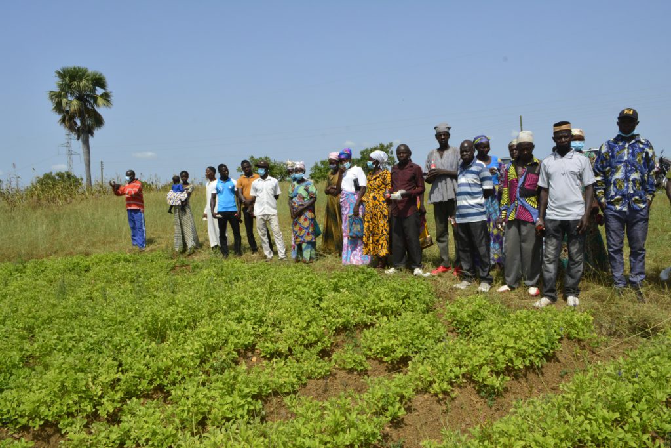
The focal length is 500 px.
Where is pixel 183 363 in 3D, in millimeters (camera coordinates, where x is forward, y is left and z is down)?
(4500, 1373, 1257)

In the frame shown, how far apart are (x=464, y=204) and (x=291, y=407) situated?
3.73 m

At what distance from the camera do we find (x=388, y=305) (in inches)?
221

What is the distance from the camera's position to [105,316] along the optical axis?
5504 millimetres

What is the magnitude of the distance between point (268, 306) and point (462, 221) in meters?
2.77

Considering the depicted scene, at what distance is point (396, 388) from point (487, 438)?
2.53ft

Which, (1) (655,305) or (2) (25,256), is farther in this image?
(2) (25,256)

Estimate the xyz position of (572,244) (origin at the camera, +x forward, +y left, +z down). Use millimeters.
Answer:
(5590, -2663, 236)

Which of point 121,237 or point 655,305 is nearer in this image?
point 655,305

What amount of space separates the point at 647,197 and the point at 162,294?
5.87 meters

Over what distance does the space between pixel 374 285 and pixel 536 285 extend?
2.05 metres

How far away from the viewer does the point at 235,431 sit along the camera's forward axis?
3.59 metres

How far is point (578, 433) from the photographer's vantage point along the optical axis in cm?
317

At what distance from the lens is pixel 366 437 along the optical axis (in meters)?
3.43

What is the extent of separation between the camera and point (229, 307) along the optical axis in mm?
5863

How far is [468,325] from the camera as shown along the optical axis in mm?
5148

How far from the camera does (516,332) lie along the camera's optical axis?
4.48m

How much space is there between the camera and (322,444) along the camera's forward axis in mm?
3338

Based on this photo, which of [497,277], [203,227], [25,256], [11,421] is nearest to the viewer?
[11,421]

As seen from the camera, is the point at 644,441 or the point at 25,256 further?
the point at 25,256

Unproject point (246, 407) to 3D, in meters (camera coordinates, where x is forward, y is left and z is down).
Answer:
(3.89, 0.69, 1.43)

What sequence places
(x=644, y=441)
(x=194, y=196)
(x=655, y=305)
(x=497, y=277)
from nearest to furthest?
(x=644, y=441), (x=655, y=305), (x=497, y=277), (x=194, y=196)

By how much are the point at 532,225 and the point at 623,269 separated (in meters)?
1.08
